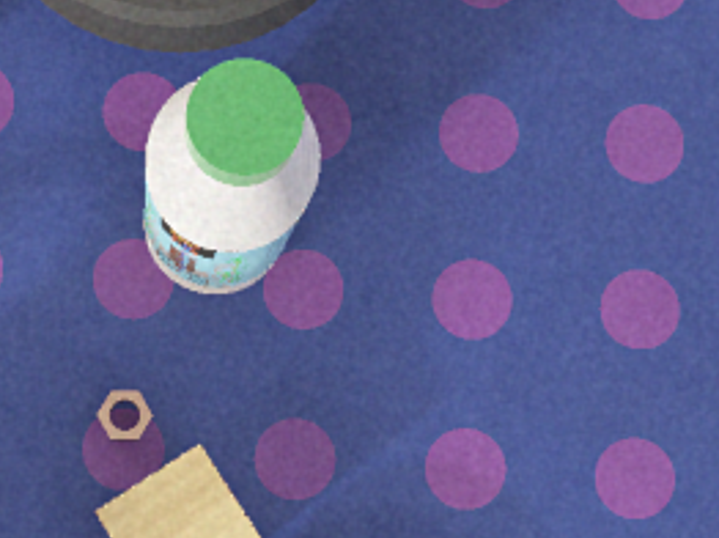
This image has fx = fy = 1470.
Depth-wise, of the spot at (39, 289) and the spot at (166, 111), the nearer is the spot at (166, 111).
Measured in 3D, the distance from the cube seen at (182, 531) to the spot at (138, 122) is six inches.
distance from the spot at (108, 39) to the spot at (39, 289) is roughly four inches
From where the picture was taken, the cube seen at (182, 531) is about eighteen inches away.
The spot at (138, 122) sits twenty inches from the camera.
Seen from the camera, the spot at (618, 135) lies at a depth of twenty-one inches.
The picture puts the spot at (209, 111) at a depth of fifteen inches.
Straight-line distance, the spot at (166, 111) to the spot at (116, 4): three inches.
